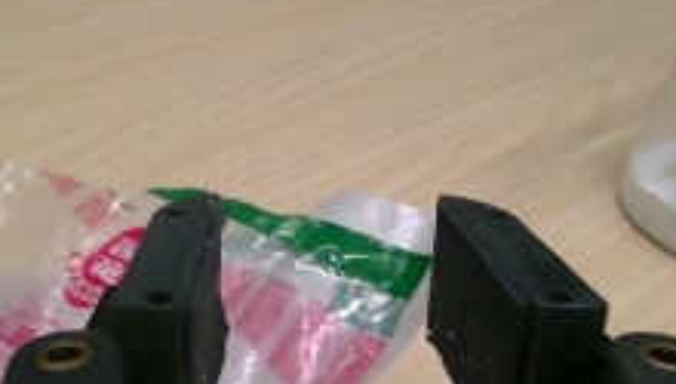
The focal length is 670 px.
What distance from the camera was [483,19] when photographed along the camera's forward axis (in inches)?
16.63

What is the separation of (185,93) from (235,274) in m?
0.193

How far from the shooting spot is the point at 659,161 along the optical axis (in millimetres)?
269

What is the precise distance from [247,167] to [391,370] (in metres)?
0.117

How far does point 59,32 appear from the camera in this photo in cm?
37.4

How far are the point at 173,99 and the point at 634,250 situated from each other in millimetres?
217

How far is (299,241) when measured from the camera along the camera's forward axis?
165mm

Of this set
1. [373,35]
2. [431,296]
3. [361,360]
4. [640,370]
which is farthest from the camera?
[373,35]

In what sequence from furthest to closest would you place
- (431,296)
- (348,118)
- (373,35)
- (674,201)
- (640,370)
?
(373,35)
(348,118)
(674,201)
(431,296)
(640,370)

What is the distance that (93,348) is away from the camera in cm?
7.0

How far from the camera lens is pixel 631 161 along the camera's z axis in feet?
0.946

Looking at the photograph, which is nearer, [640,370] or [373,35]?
[640,370]

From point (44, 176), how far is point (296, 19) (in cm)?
25.6

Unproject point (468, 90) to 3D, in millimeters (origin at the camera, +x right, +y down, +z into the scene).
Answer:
(66, -51, 357)

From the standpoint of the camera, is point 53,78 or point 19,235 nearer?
point 19,235

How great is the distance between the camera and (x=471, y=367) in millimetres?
96

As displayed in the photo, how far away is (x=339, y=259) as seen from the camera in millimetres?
159

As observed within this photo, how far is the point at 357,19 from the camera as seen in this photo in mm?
411

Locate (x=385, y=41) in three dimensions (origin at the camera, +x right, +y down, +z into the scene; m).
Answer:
(0.026, -0.085, 0.392)

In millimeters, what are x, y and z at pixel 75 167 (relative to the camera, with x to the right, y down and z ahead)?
(-114, -11, 281)

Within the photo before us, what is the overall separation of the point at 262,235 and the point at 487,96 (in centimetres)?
21.6

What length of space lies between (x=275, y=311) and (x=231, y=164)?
149 mm

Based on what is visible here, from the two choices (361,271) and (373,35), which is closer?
(361,271)
